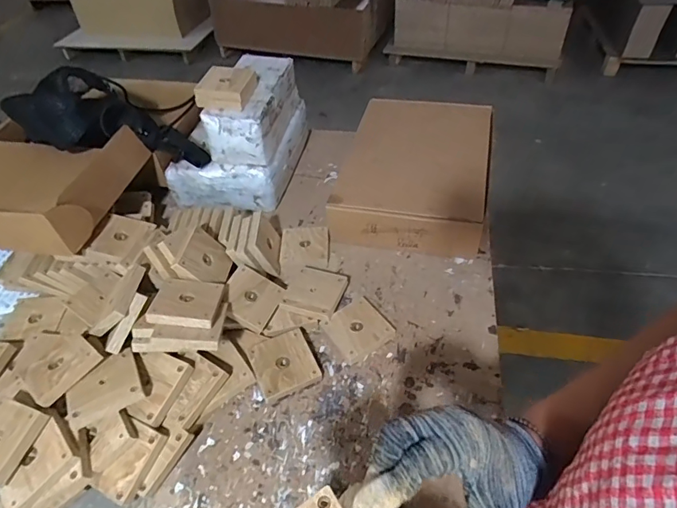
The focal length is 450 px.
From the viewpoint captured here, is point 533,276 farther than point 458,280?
Yes

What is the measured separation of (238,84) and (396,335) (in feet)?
1.645

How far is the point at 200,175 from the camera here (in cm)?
83.0

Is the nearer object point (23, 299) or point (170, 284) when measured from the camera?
point (170, 284)

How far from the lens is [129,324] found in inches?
23.43

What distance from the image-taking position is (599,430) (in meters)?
0.247

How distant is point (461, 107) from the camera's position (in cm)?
95.1

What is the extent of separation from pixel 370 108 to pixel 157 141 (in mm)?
460

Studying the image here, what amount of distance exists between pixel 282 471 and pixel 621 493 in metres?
0.415

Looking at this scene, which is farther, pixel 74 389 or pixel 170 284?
pixel 170 284

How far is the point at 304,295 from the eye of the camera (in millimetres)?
693

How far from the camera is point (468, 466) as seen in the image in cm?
29.3

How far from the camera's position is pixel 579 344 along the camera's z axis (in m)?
1.577

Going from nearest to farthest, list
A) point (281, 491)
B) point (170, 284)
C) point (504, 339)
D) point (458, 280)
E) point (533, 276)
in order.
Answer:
1. point (281, 491)
2. point (170, 284)
3. point (458, 280)
4. point (504, 339)
5. point (533, 276)

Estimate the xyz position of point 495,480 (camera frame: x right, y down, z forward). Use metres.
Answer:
(0.105, 0.151, 0.297)

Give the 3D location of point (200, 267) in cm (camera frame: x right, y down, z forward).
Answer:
(-20.4, 2.0, 66.4)

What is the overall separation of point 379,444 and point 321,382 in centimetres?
31.9

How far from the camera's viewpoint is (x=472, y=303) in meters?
0.691

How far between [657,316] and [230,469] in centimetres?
171.2

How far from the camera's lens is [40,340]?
2.155 feet

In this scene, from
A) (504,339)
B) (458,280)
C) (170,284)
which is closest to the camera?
(170,284)

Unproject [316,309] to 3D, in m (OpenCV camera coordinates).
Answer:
(-0.034, 0.083, 0.671)

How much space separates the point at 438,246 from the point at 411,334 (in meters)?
0.175
